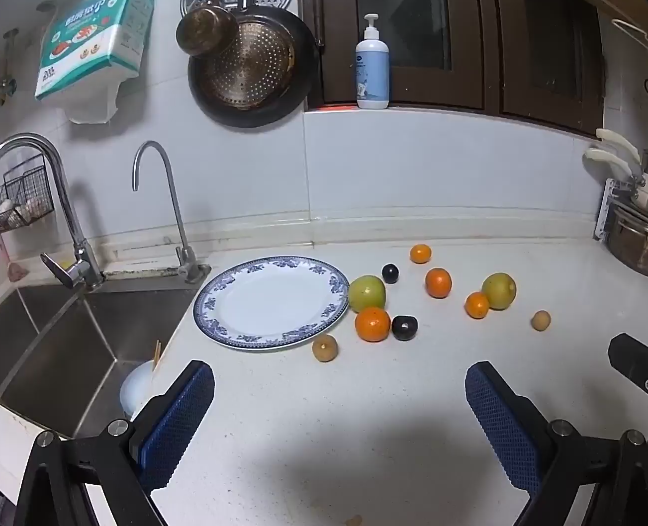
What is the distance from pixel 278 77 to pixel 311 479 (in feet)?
1.70

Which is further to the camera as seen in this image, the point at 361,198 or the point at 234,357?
the point at 361,198

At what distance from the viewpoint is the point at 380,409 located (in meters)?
0.26

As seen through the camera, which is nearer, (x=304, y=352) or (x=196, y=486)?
(x=196, y=486)

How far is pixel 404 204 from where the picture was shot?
0.56 m

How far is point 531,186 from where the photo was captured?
20.75 inches

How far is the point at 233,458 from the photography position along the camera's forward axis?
0.704 feet

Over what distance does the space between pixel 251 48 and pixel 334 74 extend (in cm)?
18.0

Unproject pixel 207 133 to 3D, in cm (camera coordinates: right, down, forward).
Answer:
(-21.6, -23.8, 49.7)

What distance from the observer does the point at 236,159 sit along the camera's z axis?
20.61 inches

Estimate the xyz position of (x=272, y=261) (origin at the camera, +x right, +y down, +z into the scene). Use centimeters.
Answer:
(-8.7, -0.3, 50.7)

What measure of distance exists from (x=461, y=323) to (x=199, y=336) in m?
0.33

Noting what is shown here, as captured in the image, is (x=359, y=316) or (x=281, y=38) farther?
(x=281, y=38)

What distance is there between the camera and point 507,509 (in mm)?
143

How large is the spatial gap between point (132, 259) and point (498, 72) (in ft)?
2.95

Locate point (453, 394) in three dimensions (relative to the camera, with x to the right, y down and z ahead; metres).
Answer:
(0.126, 0.128, 0.259)

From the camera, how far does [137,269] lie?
0.56 meters

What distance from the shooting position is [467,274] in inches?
17.81

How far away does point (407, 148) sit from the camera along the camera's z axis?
51.0 centimetres

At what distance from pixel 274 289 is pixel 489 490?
1.222 ft

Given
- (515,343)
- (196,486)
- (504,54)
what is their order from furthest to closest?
(504,54) > (515,343) > (196,486)

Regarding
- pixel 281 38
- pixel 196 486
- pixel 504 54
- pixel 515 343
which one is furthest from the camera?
pixel 504 54

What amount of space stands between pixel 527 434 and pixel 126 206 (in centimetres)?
72.0
